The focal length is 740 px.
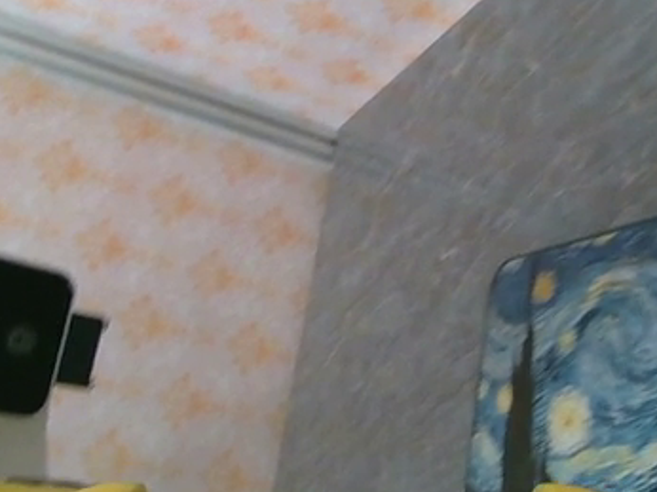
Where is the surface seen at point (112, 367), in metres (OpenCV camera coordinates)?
(-0.224, 0.126, 0.775)

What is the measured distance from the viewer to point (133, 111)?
0.840 metres

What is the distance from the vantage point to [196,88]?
0.845 metres

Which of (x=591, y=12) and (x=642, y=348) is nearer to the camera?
(x=642, y=348)

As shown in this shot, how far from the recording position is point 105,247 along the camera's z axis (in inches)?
31.40

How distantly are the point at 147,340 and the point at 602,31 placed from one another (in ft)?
1.824

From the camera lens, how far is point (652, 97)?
37.2cm

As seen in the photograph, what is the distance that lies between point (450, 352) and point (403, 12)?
32.1 centimetres

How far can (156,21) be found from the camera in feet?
2.445

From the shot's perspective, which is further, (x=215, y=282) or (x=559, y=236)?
(x=215, y=282)

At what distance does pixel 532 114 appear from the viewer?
0.474 meters

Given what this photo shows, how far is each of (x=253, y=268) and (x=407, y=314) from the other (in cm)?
32.6

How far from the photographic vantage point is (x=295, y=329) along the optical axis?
858mm

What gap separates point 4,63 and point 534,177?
60.6cm

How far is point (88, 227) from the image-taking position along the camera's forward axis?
797 mm

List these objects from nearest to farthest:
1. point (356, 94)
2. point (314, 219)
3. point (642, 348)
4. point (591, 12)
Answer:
point (642, 348) < point (591, 12) < point (356, 94) < point (314, 219)

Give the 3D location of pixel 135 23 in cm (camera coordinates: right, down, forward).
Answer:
(-19.7, -22.7, 75.6)

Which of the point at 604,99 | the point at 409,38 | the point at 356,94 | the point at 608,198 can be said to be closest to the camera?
the point at 608,198

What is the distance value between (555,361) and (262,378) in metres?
0.591

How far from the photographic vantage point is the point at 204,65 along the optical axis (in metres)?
0.811

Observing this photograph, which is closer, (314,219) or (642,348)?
(642,348)

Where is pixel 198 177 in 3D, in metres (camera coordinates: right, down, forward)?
(-0.149, -0.079, 0.854)

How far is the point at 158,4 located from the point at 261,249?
0.293 m
